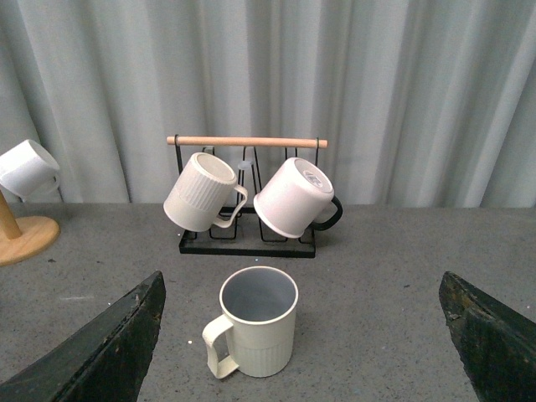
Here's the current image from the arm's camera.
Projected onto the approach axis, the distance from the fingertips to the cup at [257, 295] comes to 8.7 inches.
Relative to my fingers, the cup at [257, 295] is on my left.
